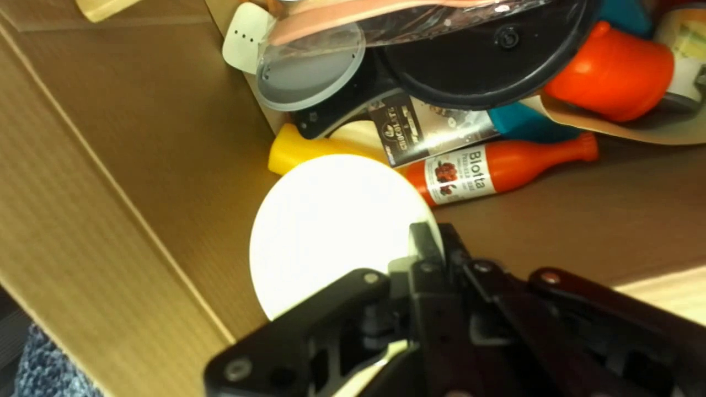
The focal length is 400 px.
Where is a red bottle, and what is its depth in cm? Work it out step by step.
Position in the image: (483, 170)
Edges: (497, 142), (507, 190)
Span in the image = √((507 − 497)² + (190 − 142)²) = 49 px
Physical span ≈ 2.9 cm
Depth = focal length × physical span / span in the image = 400 × 2.9 / 49 = 23.7 cm
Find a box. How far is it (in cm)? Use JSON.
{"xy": [138, 180], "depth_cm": 15.8}
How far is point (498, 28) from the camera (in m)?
0.207
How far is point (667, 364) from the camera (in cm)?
9.4
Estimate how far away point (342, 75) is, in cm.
23.2
